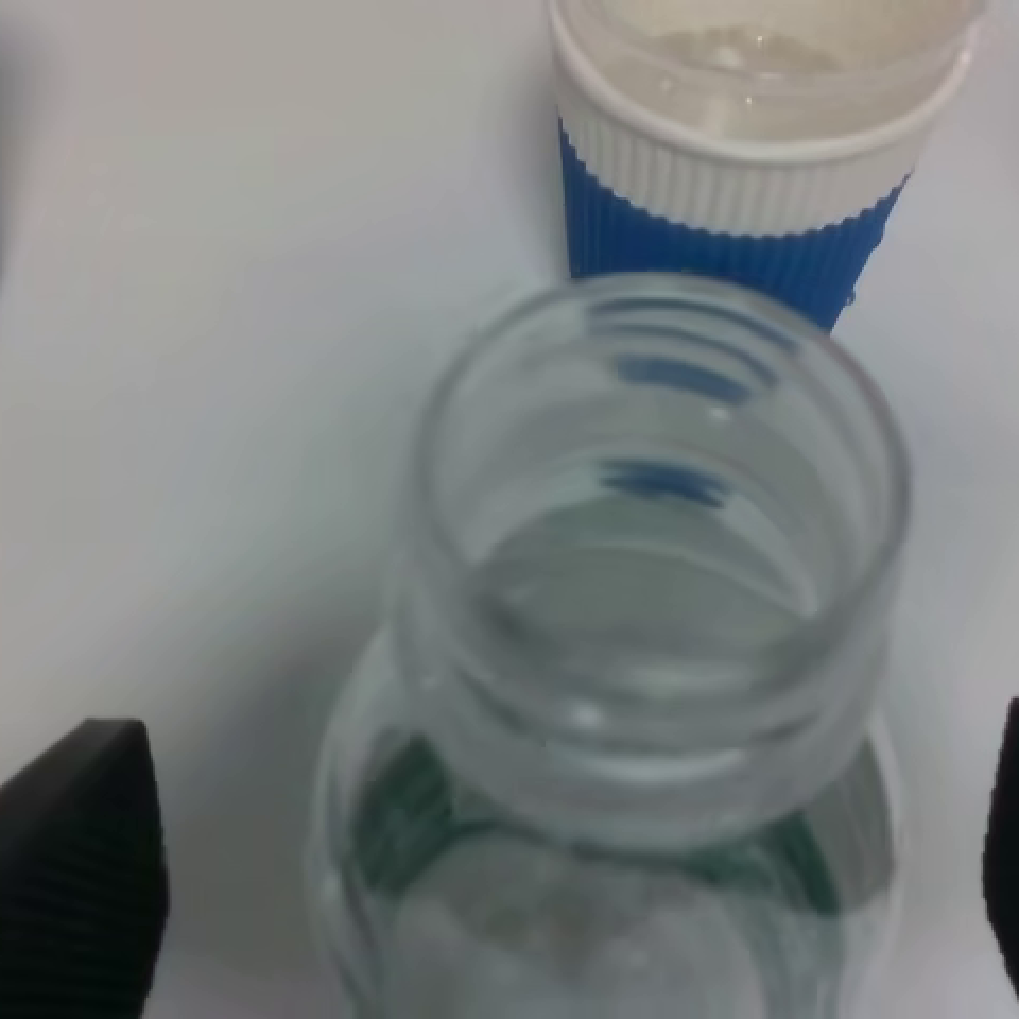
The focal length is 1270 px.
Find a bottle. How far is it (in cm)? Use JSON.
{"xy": [603, 790], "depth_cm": 22.9}
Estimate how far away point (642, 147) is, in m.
0.22
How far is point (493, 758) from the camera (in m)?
0.23
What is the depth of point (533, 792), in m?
0.23
